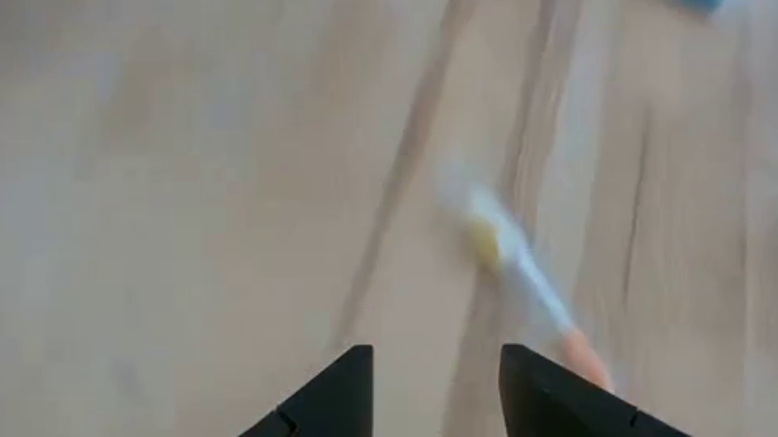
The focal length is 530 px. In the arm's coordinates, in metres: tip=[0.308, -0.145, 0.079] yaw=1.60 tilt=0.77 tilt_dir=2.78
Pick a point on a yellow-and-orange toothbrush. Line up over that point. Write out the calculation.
Yellow-and-orange toothbrush: pixel (502, 250)
Spot straight below the gripper: (330, 404)
Gap right in the image ≈ 0.074 m
Gap up in the image ≈ 0.067 m
Image right, in the arm's axes = (cos(yaw), sin(yaw)) = (cos(1.60), sin(1.60)) = (-0.029, 1.000)
Image up, in the arm's axes = (-sin(yaw), cos(yaw)) = (-1.000, -0.029)
Move = gap right × image right + gap up × image up = 0.074 × (-0.029, 1.000) + 0.067 × (-1.000, -0.029) = (-0.069, 0.072) m
Goal = tip + move = (0.308, -0.145) + (-0.069, 0.072) = (0.239, -0.073) m
Length of the move = √((-0.069)² + 0.072²) = 0.100 m
Lined up before moving (within 0.02 m)? 0.100 ≥ 0.02, so no
